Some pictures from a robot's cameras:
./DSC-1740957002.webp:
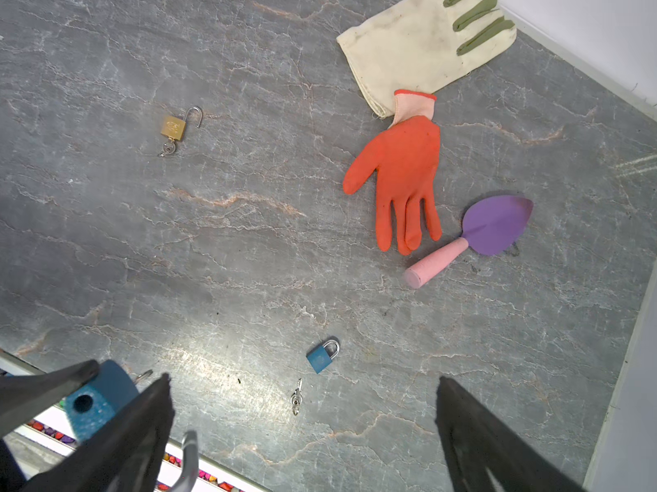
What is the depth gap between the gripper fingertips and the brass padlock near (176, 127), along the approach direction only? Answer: 31.0 centimetres.
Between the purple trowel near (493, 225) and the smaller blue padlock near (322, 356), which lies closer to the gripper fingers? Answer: The smaller blue padlock.
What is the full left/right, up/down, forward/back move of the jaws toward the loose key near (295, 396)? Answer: Left: 0.7 centimetres, down: 23.6 centimetres and forward: 16.4 centimetres.
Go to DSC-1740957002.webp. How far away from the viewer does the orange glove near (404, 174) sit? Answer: 36.5 centimetres.
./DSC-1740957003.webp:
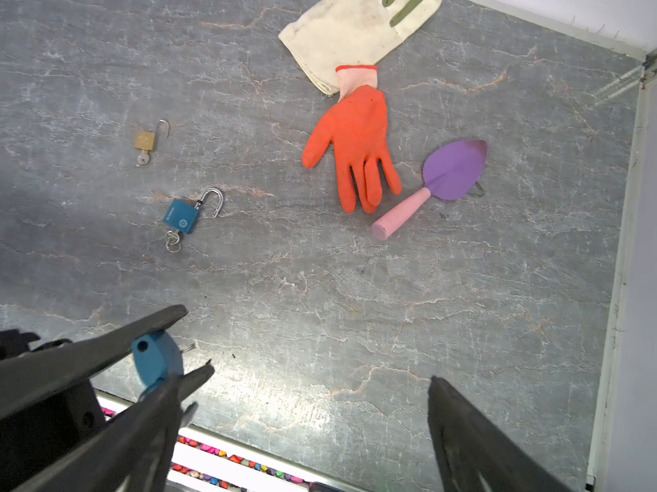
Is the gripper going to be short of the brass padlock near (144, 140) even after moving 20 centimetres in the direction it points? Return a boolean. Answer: True
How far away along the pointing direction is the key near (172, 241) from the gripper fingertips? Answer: 27.9 centimetres.
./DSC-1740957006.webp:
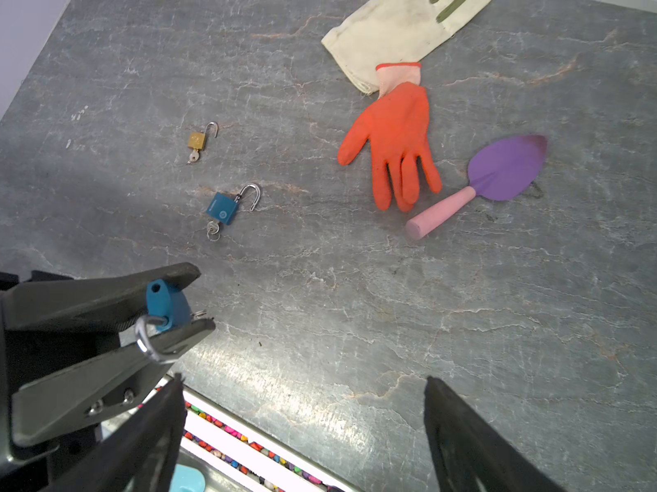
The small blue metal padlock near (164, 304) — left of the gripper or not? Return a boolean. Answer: True
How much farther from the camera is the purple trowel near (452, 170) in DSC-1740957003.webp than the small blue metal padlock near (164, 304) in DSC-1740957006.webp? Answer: 26.4 centimetres.
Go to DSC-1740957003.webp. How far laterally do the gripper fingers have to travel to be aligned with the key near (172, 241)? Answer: Left: 17.8 centimetres.
